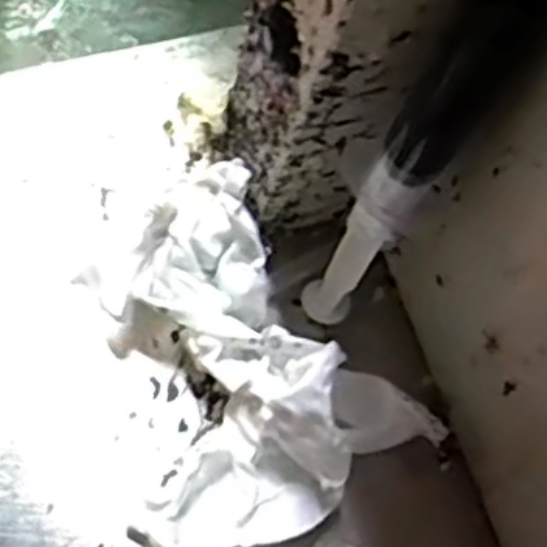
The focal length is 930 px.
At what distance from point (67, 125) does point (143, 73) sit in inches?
1.36

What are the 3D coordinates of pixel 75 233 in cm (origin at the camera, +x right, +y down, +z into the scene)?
(-6.6, -1.3, 30.6)

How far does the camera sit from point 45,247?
0.303 meters

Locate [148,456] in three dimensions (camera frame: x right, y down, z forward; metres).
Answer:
(-0.039, 0.056, 0.286)

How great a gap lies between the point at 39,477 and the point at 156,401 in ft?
0.138

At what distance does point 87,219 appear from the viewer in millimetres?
308

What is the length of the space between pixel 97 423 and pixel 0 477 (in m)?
0.033

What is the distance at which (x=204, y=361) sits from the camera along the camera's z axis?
0.914ft

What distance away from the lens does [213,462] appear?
10.95 inches

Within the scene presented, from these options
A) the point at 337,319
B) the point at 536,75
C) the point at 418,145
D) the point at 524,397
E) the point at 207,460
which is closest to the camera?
the point at 536,75

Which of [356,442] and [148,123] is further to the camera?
[148,123]

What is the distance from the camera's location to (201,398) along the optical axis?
297 millimetres

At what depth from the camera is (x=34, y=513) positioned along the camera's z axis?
0.903 ft

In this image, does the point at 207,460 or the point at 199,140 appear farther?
the point at 199,140

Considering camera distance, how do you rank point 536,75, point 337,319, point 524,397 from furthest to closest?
1. point 337,319
2. point 524,397
3. point 536,75

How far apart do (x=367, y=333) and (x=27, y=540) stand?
0.126 meters

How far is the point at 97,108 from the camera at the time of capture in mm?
324

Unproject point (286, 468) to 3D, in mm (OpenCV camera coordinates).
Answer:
(4, 58, 283)

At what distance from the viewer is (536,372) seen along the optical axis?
24.0cm

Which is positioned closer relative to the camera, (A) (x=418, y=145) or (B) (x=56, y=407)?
(A) (x=418, y=145)

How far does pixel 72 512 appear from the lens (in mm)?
277

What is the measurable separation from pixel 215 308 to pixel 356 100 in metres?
0.086
